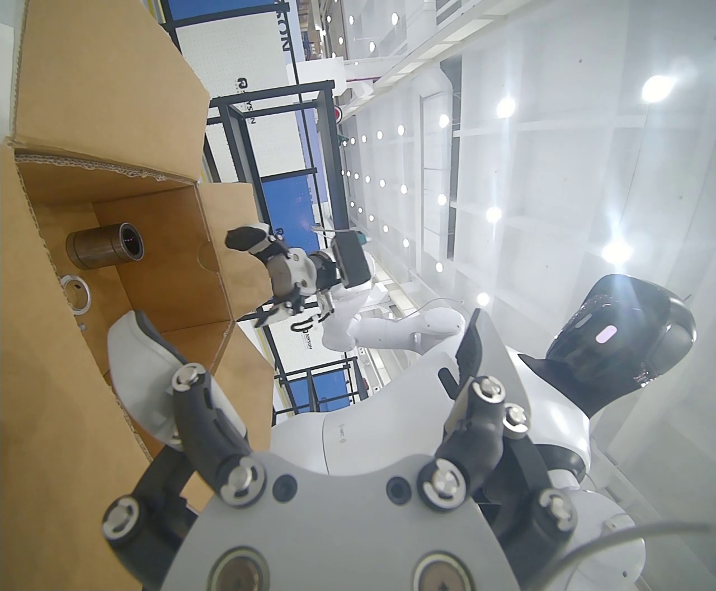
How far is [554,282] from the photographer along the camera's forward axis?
4.319 metres

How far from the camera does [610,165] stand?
10.911 feet

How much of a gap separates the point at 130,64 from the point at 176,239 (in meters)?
0.274

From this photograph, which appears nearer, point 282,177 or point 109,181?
point 109,181

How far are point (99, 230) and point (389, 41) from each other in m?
8.572

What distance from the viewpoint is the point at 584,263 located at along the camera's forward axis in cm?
389.8

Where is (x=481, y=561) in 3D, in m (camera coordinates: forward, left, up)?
(0.049, -0.028, -0.052)

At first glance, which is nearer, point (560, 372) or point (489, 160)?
point (560, 372)

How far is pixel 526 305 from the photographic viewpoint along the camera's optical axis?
15.722ft

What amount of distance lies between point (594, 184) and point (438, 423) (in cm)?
493.3

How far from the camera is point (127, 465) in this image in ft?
0.485

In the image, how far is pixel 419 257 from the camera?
7.379 metres

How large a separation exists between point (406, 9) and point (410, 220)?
4496 mm

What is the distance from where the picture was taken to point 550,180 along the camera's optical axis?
4.045m

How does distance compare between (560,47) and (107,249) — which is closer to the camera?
(107,249)

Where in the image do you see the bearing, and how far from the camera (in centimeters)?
(103, 246), 32.1 centimeters

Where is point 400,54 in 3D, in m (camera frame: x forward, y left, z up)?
(5.903, -1.355, 5.711)

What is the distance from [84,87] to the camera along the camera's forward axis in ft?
0.476
